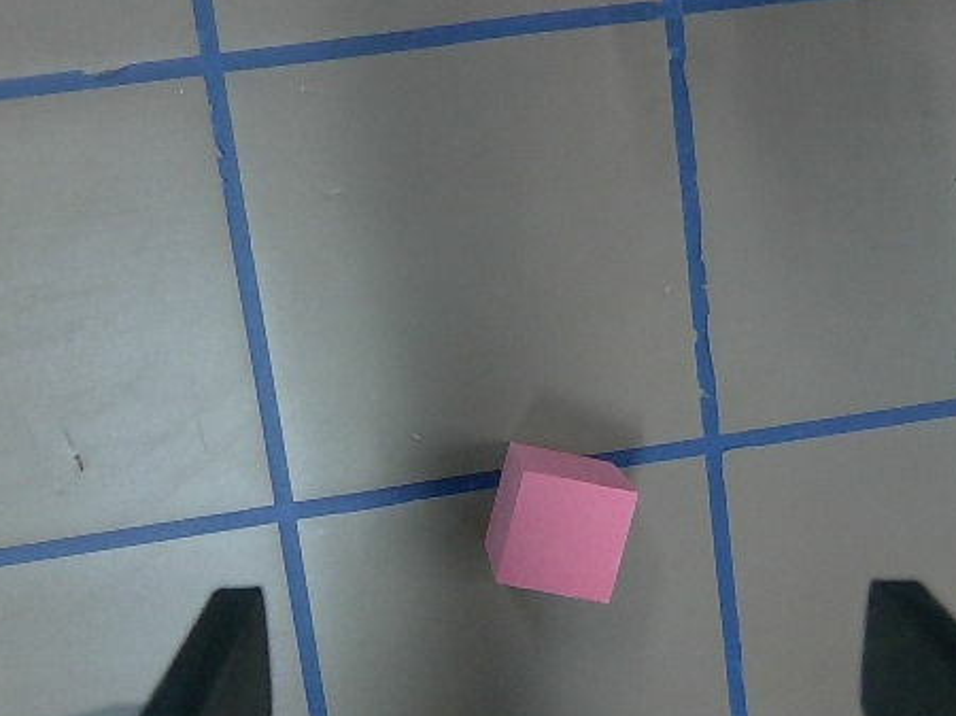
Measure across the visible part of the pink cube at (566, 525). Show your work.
True span ≈ 6.9 cm
Edges: (493, 507), (625, 540)
Span in pixels = √((625 - 493)² + (540 - 507)²) = 136 px
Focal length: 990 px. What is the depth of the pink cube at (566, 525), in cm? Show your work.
Depth = focal length × true span / span in pixels = 990 × 6.9 / 136 = 50.2 cm
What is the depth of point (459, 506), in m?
0.541
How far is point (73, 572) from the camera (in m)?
0.525
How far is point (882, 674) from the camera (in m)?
0.138
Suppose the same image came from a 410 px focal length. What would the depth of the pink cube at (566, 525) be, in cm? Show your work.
Depth = focal length × true span / span in pixels = 410 × 6.9 / 136 = 20.8 cm
